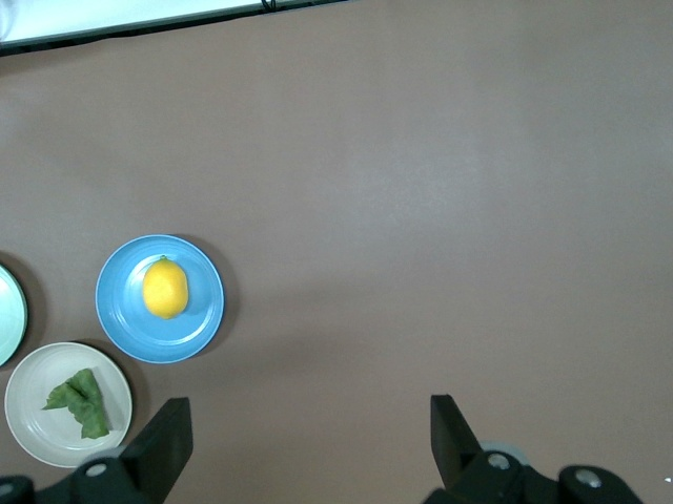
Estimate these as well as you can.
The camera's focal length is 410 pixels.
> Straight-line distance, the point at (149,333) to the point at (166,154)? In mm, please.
281
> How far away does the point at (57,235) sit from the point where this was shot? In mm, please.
641
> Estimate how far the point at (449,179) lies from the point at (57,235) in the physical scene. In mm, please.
622
